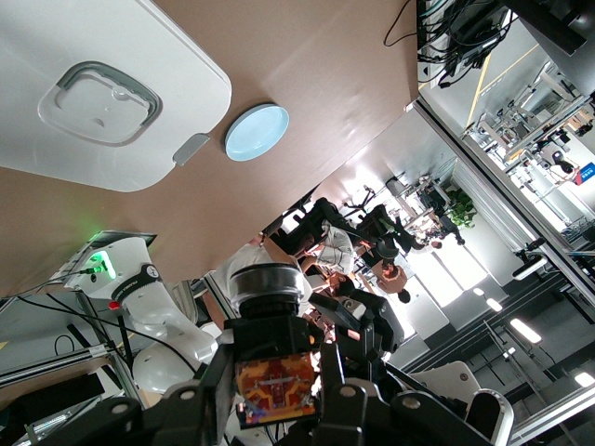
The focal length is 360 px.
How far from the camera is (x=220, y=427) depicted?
13.0cm

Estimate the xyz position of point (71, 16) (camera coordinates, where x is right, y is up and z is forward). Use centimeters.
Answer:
(-20.1, 18.4, 31.3)

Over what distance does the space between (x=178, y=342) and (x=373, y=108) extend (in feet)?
3.147

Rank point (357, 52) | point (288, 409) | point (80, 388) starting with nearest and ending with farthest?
1. point (288, 409)
2. point (357, 52)
3. point (80, 388)

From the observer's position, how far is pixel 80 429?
9.8cm

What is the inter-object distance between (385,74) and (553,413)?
4.152ft

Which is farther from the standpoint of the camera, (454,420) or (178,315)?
(178,315)

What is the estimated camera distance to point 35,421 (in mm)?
1487

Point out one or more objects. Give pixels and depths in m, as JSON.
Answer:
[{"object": "switch", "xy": [276, 388], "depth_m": 0.143}]

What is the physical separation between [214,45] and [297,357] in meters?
0.623

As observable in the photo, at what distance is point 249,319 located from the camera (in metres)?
0.163

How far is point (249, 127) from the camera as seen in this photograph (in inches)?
34.61

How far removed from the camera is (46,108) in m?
0.365

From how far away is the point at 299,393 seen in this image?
14.2 centimetres

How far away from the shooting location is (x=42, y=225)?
0.734 m

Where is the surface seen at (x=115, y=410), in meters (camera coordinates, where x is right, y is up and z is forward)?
(-0.055, -0.054, 0.106)

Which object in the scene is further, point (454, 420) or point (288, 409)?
point (288, 409)

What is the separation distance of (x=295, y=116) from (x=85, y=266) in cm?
67.3
